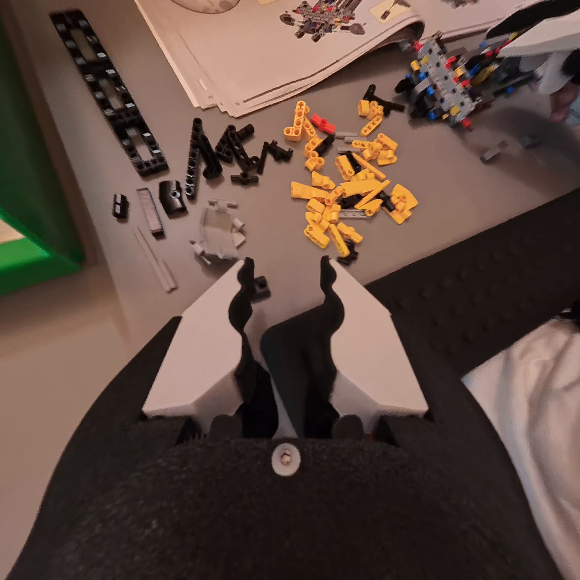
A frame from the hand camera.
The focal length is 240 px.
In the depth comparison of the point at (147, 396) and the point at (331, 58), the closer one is the point at (147, 396).
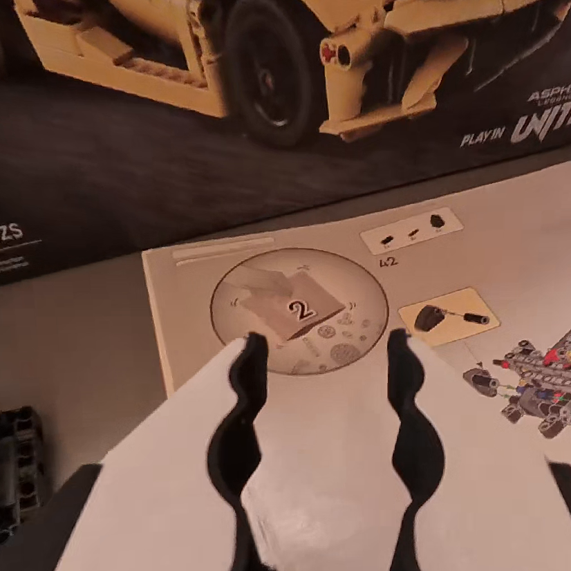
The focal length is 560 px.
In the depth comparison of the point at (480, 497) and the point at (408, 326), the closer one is the point at (480, 497).
